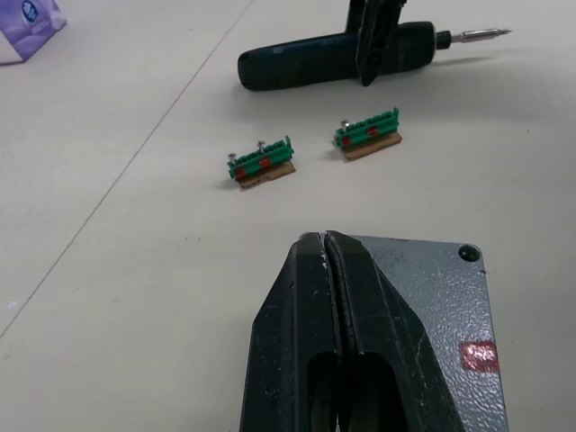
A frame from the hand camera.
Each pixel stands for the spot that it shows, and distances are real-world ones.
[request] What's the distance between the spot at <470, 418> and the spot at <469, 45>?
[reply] about 12.6 in
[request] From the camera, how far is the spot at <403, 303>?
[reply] about 2.7 in
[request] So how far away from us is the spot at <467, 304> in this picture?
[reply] about 4.6 in
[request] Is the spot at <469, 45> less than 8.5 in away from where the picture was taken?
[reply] nope
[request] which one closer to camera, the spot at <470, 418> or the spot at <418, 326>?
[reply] the spot at <418, 326>
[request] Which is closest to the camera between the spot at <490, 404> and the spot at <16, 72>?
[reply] the spot at <490, 404>
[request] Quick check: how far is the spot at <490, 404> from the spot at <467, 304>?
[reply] about 1.2 in
